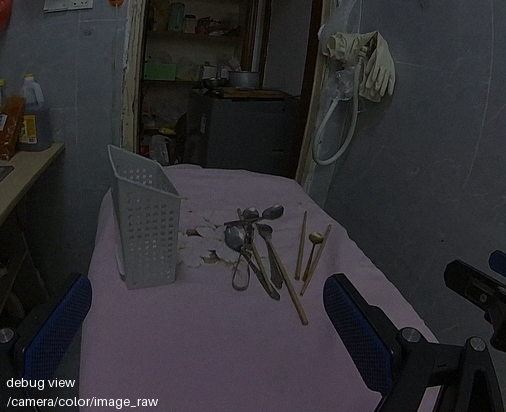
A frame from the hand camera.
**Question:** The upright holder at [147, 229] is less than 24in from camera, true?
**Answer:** yes

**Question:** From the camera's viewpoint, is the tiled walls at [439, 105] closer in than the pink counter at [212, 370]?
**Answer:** no

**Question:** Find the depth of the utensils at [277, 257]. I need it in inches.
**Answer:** 18.3

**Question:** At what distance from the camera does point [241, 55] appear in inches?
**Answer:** 77.8

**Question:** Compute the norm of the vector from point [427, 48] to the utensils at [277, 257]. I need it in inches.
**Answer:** 30.8

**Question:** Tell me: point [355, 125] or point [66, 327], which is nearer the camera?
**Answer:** point [66, 327]

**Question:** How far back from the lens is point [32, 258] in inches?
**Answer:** 35.8

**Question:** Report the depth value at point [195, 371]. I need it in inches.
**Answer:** 10.3

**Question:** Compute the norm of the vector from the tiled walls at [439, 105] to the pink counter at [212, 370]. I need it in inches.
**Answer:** 33.4

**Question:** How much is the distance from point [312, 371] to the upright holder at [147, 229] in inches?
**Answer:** 10.2

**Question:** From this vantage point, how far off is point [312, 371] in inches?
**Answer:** 11.2

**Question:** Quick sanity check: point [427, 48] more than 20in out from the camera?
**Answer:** yes

